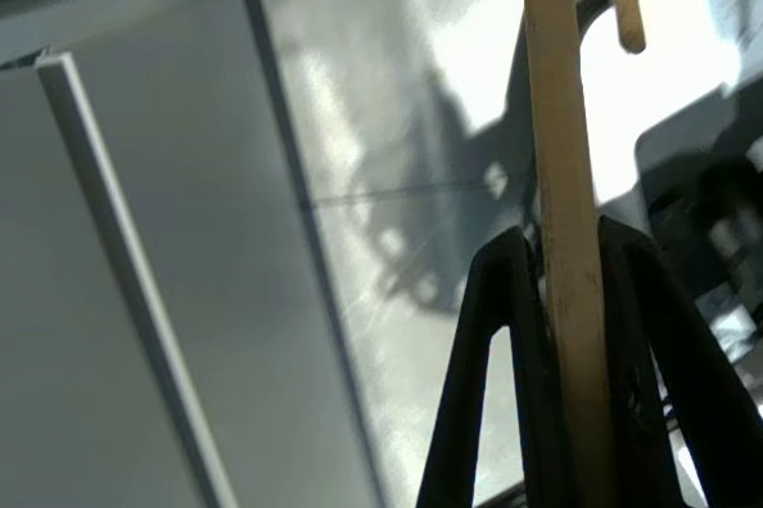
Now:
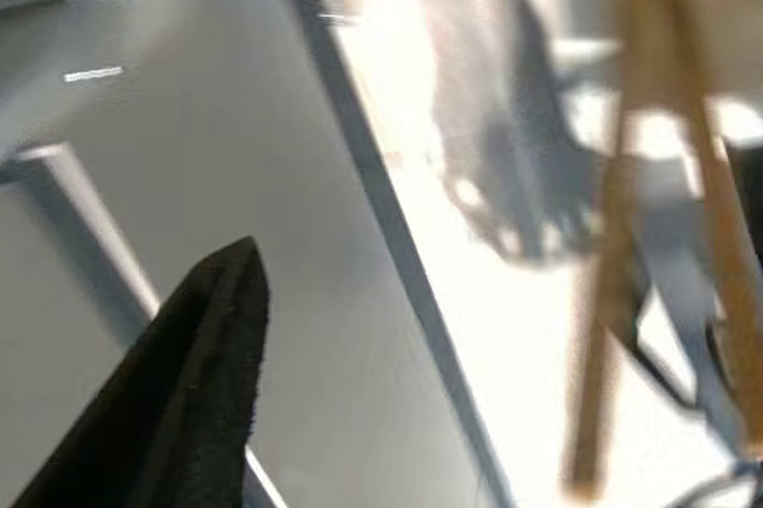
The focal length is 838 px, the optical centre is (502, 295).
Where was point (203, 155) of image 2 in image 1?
[172, 125]
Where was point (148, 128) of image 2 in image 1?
[133, 82]
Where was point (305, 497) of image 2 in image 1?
[229, 460]
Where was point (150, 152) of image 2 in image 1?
[133, 101]
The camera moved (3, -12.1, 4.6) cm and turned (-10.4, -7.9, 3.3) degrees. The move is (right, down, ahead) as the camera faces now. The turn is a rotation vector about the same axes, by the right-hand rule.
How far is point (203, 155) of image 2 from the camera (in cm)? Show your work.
Same point in image 1: (172, 125)
Lens distortion: small
With the camera's turn undone = (172, 125) rotated by (10.4, 7.9, -3.3) degrees = (273, -13)
Disparity in y = -13 - 155 = -168 px
Pixels from centre = -13 - 295 = -308 px
Depth = (focal length · move down - pixels from centre · move ahead) / disparity = (838 · (-12.1) - (-308) · 4.6) / (-168) = (-10139.8 - (-1416.8)) / (-168) = -8723 / (-168) = 51.9 cm
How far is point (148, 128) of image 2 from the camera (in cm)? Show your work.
Same point in image 1: (133, 82)
Lens distortion: small
With the camera's turn undone = (133, 82) rotated by (10.4, 7.9, -3.3) degrees = (230, -55)
Disparity in y = -55 - 128 = -183 px
Pixels from centre = -55 - 295 = -350 px
Depth = (focal length · move down - pixels from centre · move ahead) / disparity = (838 · (-12.1) - (-350) · 4.6) / (-183) = (-10139.8 - (-1610)) / (-183) = -8529.8 / (-183) = 46.6 cm
